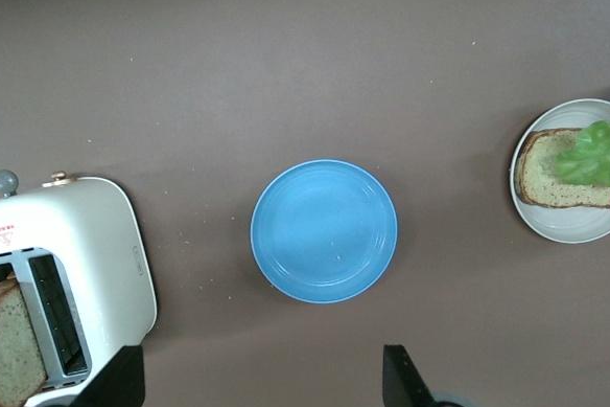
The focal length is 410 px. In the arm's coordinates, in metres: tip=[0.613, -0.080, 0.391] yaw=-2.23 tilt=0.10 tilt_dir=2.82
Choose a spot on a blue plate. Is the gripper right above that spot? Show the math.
Blue plate: pixel (325, 226)
Going straight down, the gripper lands at: (273, 194)
Gap right in the image ≈ 0.071 m
Gap up in the image ≈ -0.047 m
Image right, in the arm's axes = (cos(yaw), sin(yaw)) = (cos(-2.23), sin(-2.23)) = (-0.612, -0.790)
Image up, in the arm's axes = (-sin(yaw), cos(yaw)) = (0.790, -0.612)
Move = gap right · image right + gap up · image up = 0.071 · (-0.612, -0.790) + (-0.047) · (0.790, -0.612) = (-0.081, -0.027) m
Target = tip + move = (0.613, -0.080) + (-0.081, -0.027) = (0.532, -0.107) m
Length of the move = √((-0.081)² + (-0.027)²) = 0.085 m
Lined up (within 0.02 m)? 0.085 ≥ 0.02, so no
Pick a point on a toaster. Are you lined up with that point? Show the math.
Toaster: pixel (68, 236)
Going straight down, the gripper lands at: (273, 194)
Gap right in the image ≈ -0.200 m
Gap up in the image ≈ -0.012 m
Image right, in the arm's axes = (cos(yaw), sin(yaw)) = (cos(-2.23), sin(-2.23)) = (-0.612, -0.790)
Image up, in the arm's axes = (-sin(yaw), cos(yaw)) = (0.790, -0.612)
Move = gap right · image right + gap up · image up = -0.200 · (-0.612, -0.790) + (-0.012) · (0.790, -0.612) = (0.113, 0.165) m
Target = tip + move = (0.613, -0.080) + (0.113, 0.165) = (0.726, 0.085) m
Length of the move = √(0.113² + 0.165²) = 0.200 m
Lined up (within 0.02 m)? 0.200 ≥ 0.02, so no
